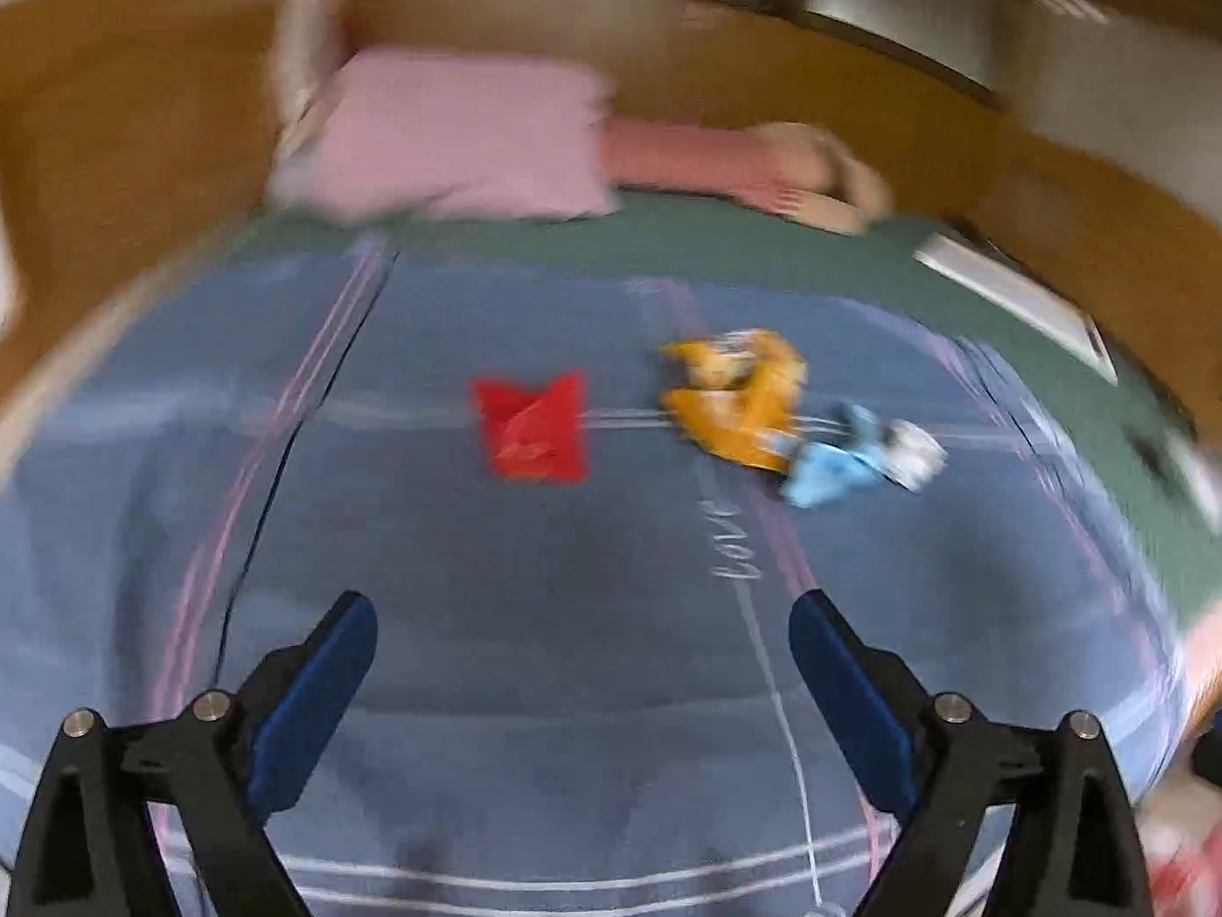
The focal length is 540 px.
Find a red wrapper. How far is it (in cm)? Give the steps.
Position in the image: (533, 439)
Opposite edges: (480, 434), (584, 426)
Size in the image = √((584 - 480)² + (434 - 426)²) = 104 px
Physical size ≈ 6.5 cm
Distance = focal length · physical size / size in the image = 540 · 6.5 / 104 = 33.8 cm
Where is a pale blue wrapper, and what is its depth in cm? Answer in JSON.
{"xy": [832, 468], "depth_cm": 33.4}
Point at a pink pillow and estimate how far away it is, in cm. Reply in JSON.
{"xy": [461, 140], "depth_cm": 72.3}
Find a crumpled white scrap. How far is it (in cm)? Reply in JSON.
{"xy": [917, 448], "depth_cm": 34.7}
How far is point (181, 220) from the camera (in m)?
0.563
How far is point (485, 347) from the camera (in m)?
0.449
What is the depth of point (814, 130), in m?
0.942
